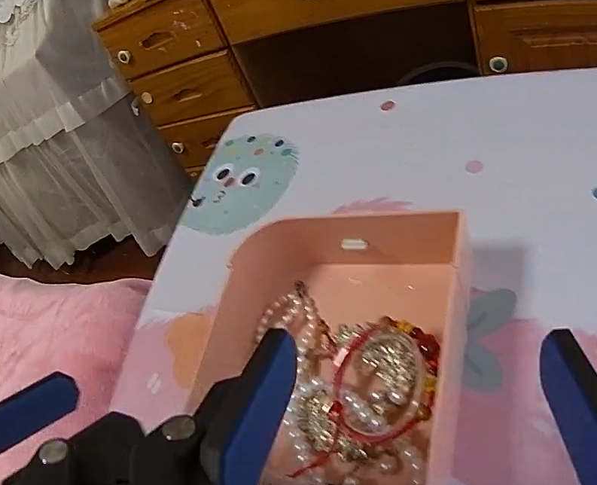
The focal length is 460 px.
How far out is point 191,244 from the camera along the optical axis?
36.9 centimetres

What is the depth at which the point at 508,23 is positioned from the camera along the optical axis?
2.197 ft

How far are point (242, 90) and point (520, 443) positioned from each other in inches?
37.00

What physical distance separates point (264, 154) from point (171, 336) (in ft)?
0.583

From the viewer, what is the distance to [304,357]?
25.4 cm

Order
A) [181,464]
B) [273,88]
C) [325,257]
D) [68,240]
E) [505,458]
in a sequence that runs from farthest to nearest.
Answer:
[68,240], [273,88], [325,257], [505,458], [181,464]

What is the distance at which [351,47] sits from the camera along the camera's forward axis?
3.746 feet

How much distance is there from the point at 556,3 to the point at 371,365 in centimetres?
71.2

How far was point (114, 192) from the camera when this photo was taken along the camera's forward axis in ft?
3.994

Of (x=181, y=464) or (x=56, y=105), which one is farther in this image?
(x=56, y=105)

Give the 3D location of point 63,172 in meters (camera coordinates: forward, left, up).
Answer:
(1.291, 0.744, 0.196)

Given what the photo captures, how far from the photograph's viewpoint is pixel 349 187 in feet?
1.097

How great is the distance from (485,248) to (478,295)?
1.26 inches

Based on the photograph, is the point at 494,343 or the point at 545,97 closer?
the point at 494,343

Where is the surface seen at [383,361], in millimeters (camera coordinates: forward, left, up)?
(220, -40, -59)

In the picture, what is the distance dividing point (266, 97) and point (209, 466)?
3.318 feet

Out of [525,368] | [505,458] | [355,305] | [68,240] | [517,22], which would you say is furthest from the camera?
[68,240]

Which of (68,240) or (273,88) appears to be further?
(68,240)

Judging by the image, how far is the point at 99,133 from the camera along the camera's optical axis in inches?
44.25

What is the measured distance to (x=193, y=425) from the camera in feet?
0.280

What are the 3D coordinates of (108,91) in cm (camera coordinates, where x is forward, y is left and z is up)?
(111.8, 52.8, 38.1)

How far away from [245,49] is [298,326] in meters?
0.808

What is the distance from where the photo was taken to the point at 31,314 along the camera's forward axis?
2.097 feet
